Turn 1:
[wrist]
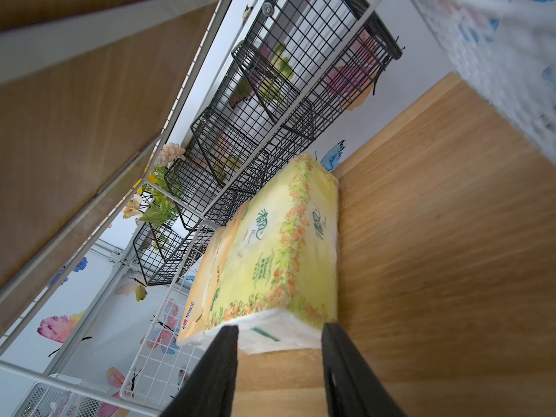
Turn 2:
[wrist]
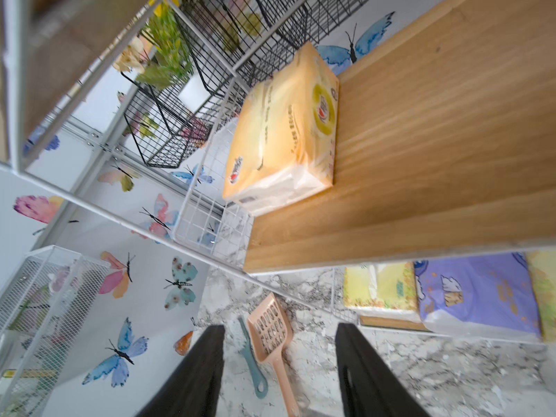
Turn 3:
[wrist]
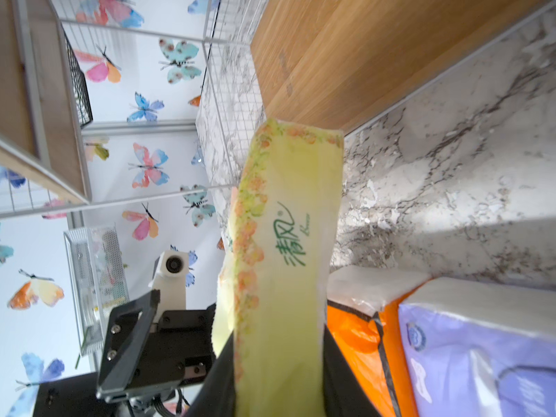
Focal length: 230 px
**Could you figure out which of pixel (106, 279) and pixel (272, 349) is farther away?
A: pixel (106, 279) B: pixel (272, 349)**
A

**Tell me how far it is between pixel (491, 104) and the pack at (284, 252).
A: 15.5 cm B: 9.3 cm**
A

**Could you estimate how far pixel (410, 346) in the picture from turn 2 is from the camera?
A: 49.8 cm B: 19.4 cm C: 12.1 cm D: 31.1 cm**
D

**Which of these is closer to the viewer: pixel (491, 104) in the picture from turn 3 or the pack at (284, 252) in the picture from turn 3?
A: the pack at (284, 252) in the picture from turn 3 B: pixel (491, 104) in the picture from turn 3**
A

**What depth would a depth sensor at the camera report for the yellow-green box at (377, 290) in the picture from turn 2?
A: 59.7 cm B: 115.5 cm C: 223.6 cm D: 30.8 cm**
D

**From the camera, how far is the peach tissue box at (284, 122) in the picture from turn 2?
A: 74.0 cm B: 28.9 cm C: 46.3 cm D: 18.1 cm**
D

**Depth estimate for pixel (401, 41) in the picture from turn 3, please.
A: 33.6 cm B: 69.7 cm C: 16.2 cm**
C

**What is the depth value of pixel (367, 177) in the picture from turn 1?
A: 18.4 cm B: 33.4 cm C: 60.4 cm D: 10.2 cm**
A

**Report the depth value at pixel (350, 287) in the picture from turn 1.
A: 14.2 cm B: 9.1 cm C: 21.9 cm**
A

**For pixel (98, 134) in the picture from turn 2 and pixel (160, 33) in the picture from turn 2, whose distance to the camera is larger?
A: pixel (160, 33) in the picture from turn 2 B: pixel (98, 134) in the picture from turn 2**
B

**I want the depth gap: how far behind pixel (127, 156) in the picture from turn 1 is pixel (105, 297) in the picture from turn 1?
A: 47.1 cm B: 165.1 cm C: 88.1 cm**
A

